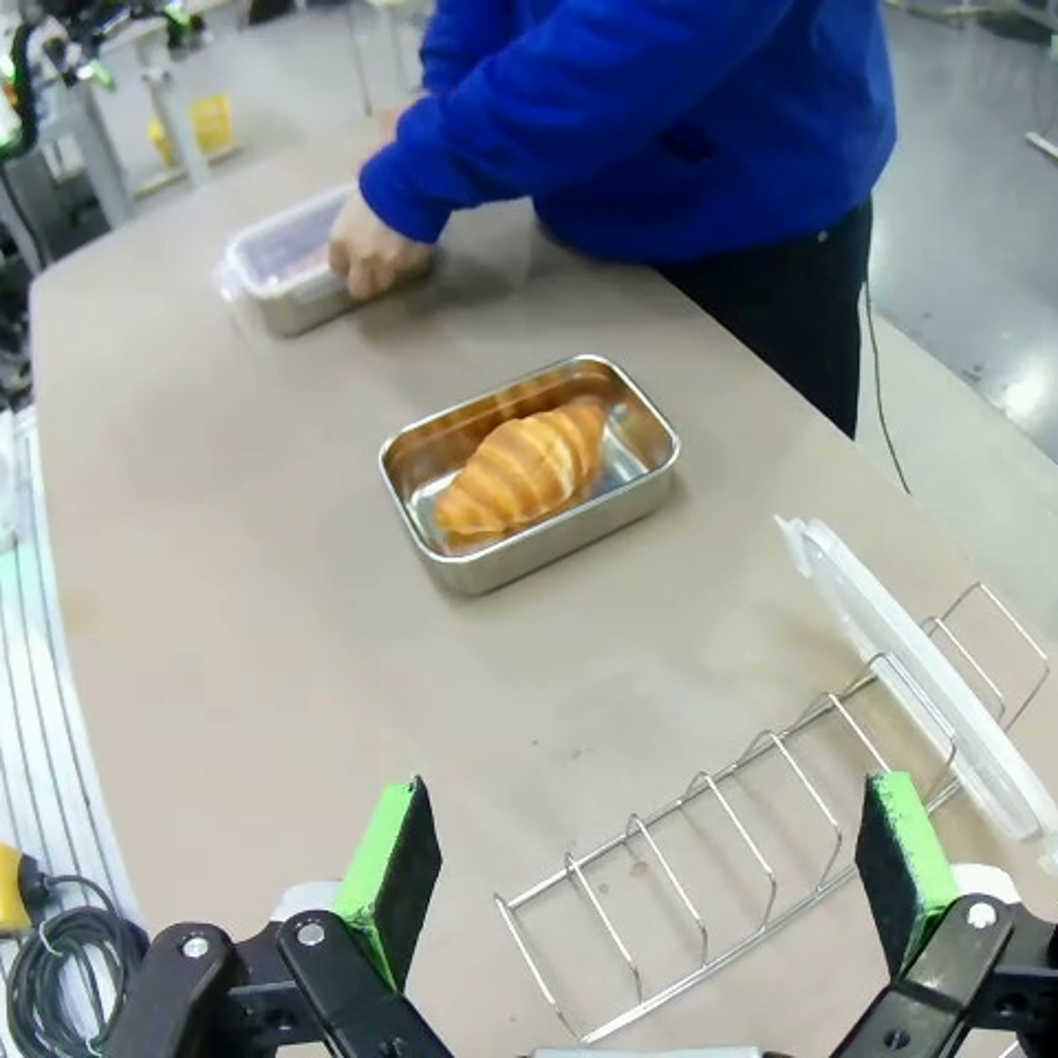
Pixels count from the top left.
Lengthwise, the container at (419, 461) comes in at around 19.2cm.
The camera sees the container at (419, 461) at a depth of 56.0cm.
